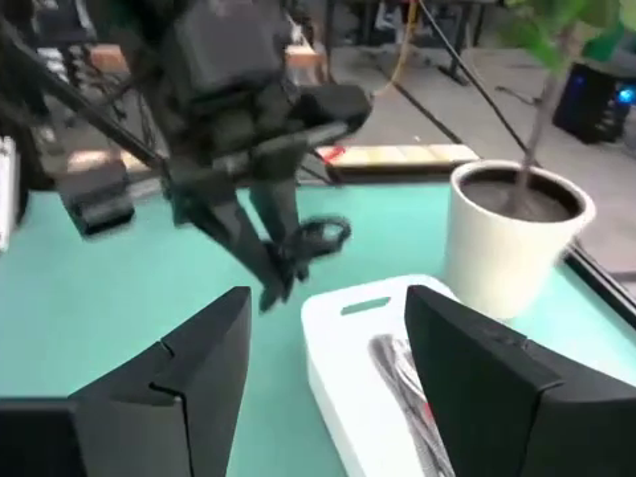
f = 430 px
remaining end effector advance to the white pot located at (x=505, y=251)	11 in
the white pot lateral side relative to the gripper	right
